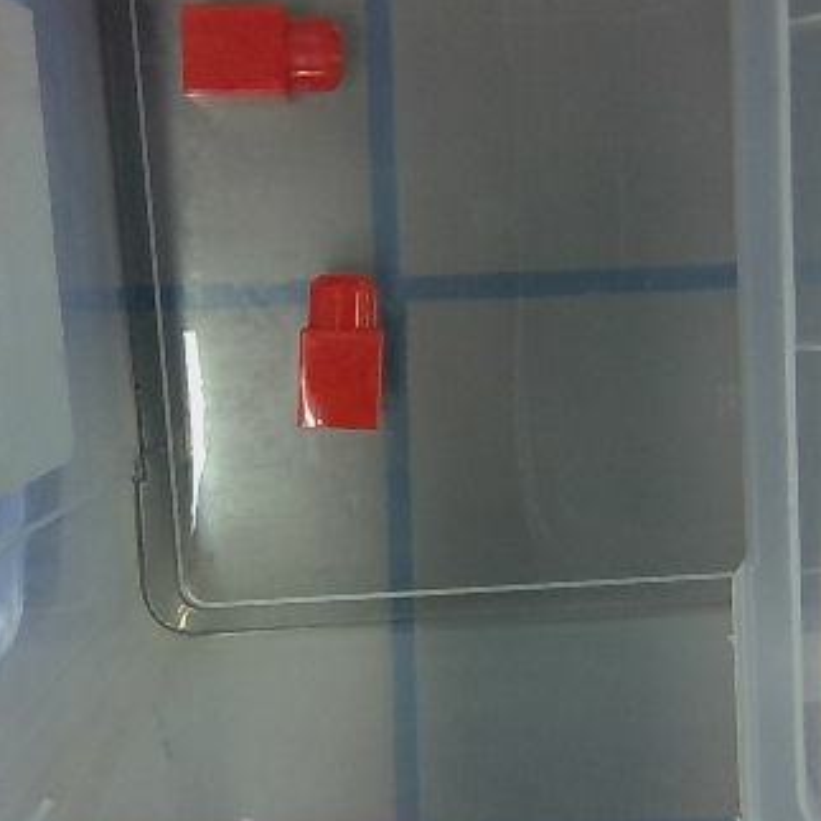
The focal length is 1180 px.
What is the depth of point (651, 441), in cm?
48.3
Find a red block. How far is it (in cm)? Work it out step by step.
Position in the image: (341, 346)
Opposite edges: (339, 429), (344, 274)
Apparent span = √((344 - 339)² + (429 - 274)²) = 155 px
Actual span ≈ 5.9 cm
Distance = focal length × actual span / apparent span = 1180 × 5.9 / 155 = 44.9 cm
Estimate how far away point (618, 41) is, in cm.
45.8
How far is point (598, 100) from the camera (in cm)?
46.1
